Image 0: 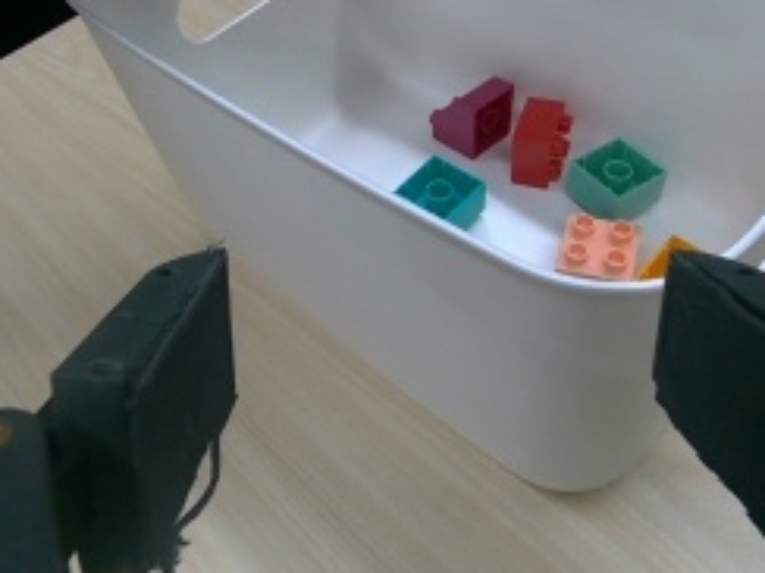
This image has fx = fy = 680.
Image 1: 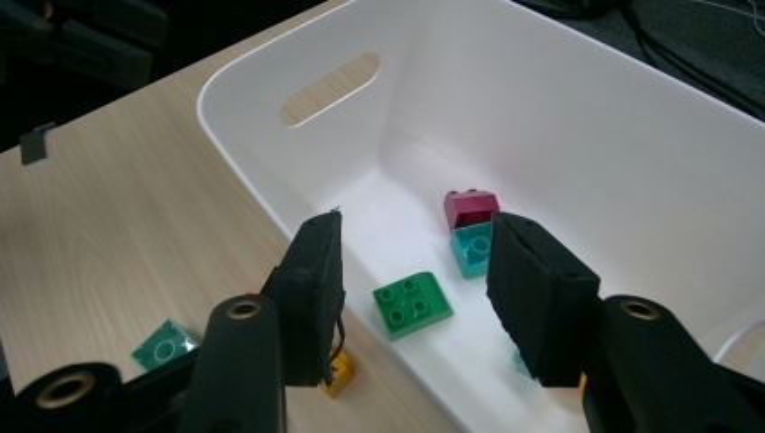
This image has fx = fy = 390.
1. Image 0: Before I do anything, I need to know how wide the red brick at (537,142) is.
I'd say 1.1 inches.
